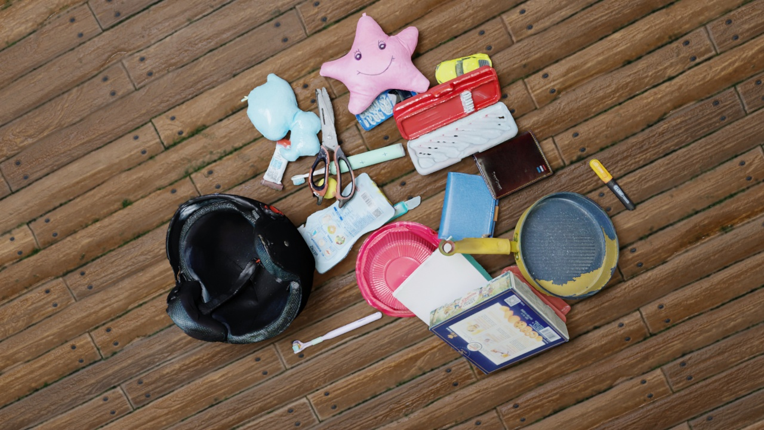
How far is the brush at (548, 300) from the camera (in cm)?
103.7
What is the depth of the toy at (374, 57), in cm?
100.0
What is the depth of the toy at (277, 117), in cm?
102.5
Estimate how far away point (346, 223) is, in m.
1.025
